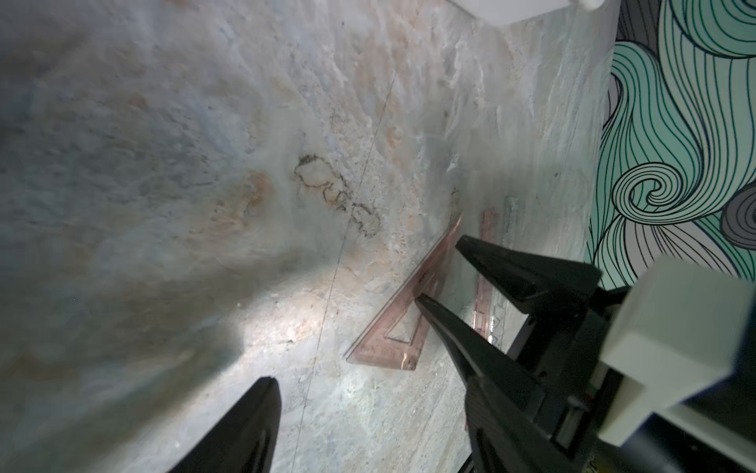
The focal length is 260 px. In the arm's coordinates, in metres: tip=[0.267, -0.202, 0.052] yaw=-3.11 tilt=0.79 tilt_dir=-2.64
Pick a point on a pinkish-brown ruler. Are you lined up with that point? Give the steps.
Pinkish-brown ruler: pixel (376, 350)
Where the gripper would land if it went straight down: (310, 341)
Offset right in the image ≈ 0.045 m
Offset up in the image ≈ -0.022 m
Image right, in the arm's axes = (cos(yaw), sin(yaw)) = (cos(-3.11), sin(-3.11)) = (-1.000, -0.032)
Image up, in the arm's axes = (-sin(yaw), cos(yaw)) = (0.032, -1.000)
Move = offset right × image right + offset up × image up = 0.045 × (-1.000, -0.032) + (-0.022) × (0.032, -1.000) = (-0.046, 0.021) m
Target = tip + move = (0.267, -0.202) + (-0.046, 0.021) = (0.221, -0.181) m
Distance to move = √((-0.046)² + 0.021²) = 0.051 m
Lined up (within 0.02 m)? 0.051 ≥ 0.02, so no
